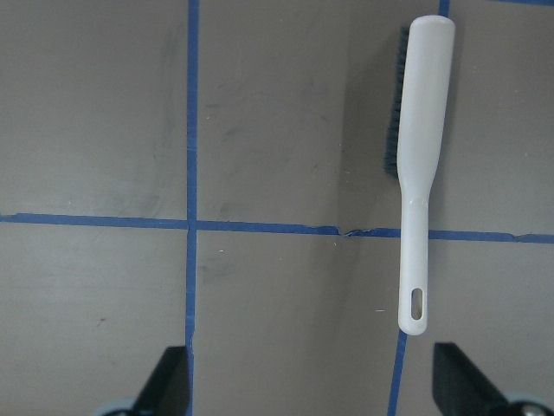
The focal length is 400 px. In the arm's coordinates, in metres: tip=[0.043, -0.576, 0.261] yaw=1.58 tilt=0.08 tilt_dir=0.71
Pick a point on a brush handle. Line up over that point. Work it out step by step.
Brush handle: pixel (431, 32)
Spot straight below the gripper: (278, 226)
Error right in the picture ≈ 0.127 m
Error up in the picture ≈ 0.175 m
Picture right, in the arm's axes = (cos(yaw), sin(yaw)) = (cos(1.58), sin(1.58)) = (-0.009, 1.000)
Picture up, in the arm's axes = (-sin(yaw), cos(yaw)) = (-1.000, -0.009)
Move = error right × picture right + error up × picture up = 0.127 × (-0.009, 1.000) + 0.175 × (-1.000, -0.009) = (-0.176, 0.125) m
Target = tip + move = (0.043, -0.576) + (-0.176, 0.125) = (-0.133, -0.451) m
Distance to move = √((-0.176)² + 0.125²) = 0.216 m
Lined up to begin with (within 0.02 m)? 0.216 ≥ 0.02, so no
